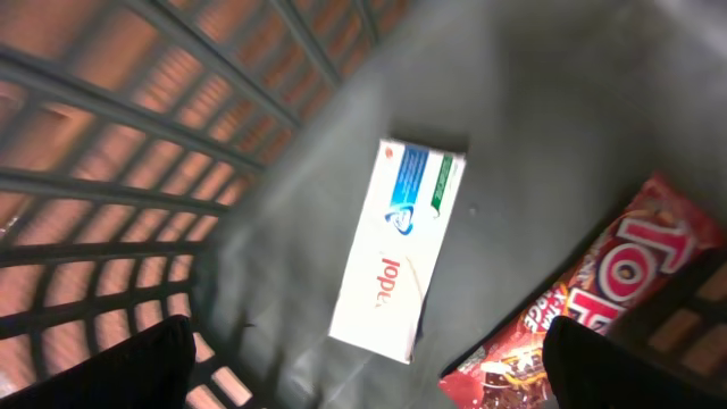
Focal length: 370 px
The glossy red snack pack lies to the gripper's right.
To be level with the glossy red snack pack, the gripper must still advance 10.7 cm.
